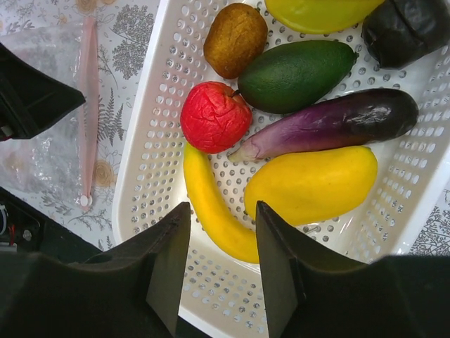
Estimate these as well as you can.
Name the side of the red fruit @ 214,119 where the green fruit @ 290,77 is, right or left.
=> right
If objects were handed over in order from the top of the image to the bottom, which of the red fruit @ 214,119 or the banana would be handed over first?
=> the red fruit
